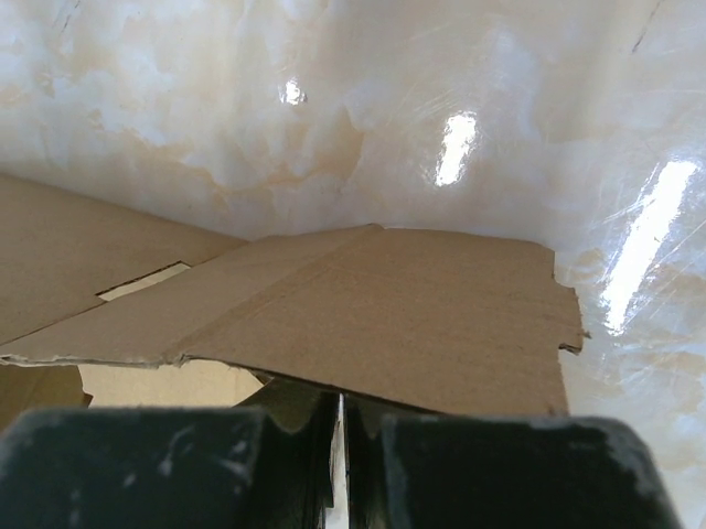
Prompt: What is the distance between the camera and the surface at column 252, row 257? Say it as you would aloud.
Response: Thirteen centimetres.

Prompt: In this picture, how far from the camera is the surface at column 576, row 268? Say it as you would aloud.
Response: Twelve centimetres.

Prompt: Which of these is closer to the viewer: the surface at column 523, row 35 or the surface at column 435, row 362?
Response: The surface at column 435, row 362.

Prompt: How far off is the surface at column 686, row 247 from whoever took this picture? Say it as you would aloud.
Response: Eleven centimetres.

